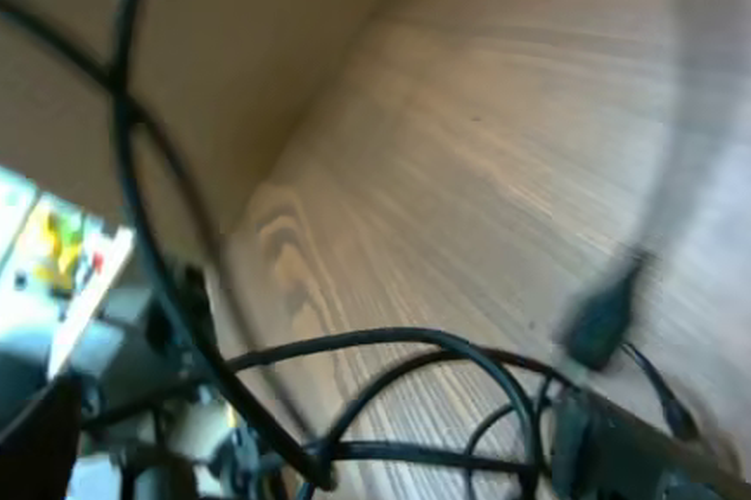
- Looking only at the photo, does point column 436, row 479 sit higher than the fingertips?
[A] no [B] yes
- [A]
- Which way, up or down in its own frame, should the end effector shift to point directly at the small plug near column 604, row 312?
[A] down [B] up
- [A]
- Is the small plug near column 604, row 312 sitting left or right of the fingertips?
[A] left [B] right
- [B]
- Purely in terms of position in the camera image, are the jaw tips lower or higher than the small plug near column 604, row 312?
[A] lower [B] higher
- [A]
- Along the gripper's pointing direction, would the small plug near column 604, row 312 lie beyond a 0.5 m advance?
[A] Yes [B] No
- [B]
